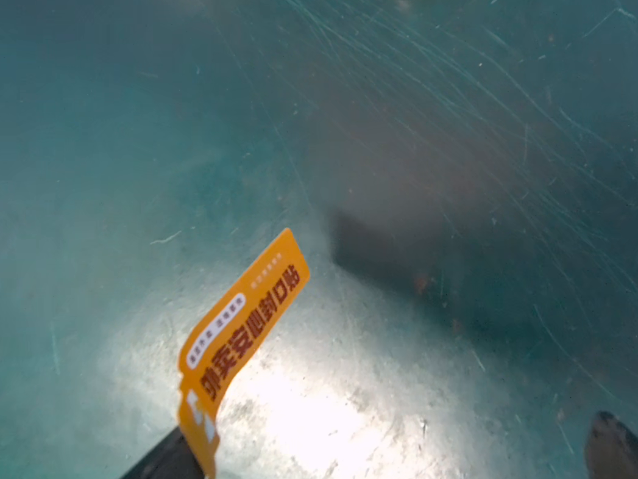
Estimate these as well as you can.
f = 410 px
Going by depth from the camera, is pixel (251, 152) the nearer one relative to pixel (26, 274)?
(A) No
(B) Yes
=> B
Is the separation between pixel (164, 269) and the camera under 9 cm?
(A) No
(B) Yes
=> A
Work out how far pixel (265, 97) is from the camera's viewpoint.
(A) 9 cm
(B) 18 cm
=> B
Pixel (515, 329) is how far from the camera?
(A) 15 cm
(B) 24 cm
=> A
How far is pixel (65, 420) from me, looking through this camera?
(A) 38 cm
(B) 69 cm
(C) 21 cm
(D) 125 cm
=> C
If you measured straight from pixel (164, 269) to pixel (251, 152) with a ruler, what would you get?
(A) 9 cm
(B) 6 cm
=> B
